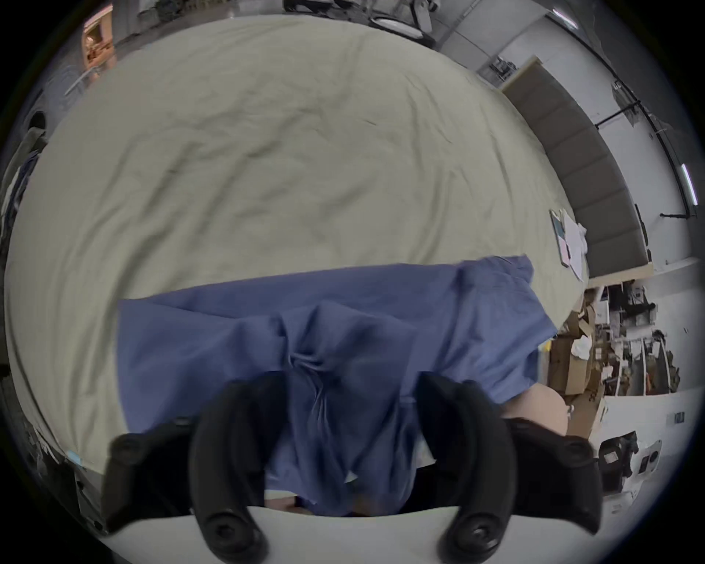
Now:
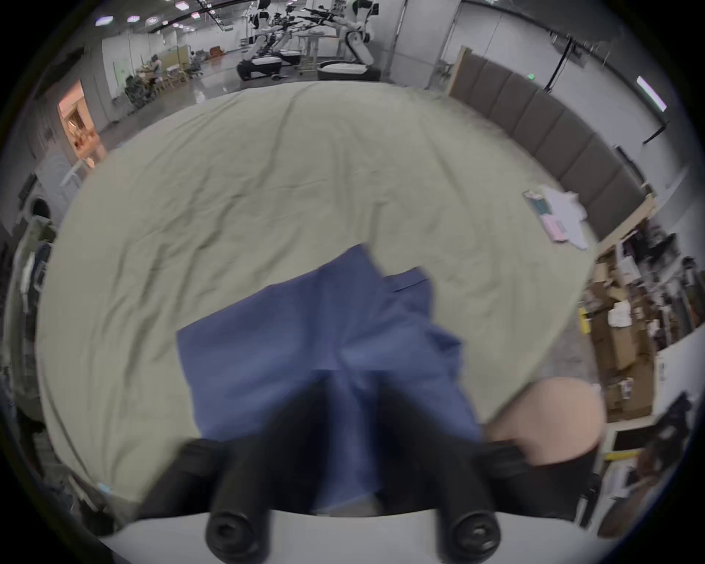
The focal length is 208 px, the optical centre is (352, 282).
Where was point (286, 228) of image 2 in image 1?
[364, 165]
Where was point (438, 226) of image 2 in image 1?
[492, 216]
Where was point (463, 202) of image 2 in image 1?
[510, 201]
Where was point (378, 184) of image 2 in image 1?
[449, 154]
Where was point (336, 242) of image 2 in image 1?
[413, 197]
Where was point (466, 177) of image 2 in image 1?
[514, 178]
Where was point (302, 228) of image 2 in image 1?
[380, 170]
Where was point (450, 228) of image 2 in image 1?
[500, 221]
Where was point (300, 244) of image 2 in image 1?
[378, 187]
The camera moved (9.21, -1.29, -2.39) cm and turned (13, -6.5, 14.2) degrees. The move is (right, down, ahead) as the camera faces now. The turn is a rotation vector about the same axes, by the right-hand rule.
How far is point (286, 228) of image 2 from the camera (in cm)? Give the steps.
In image 1: (364, 165)
Lens distortion: too large to triangulate
Estimated depth ~ 24.5 cm
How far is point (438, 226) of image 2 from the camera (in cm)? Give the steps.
In image 1: (492, 216)
Lens distortion: too large to triangulate
Estimated depth ~ 28.2 cm
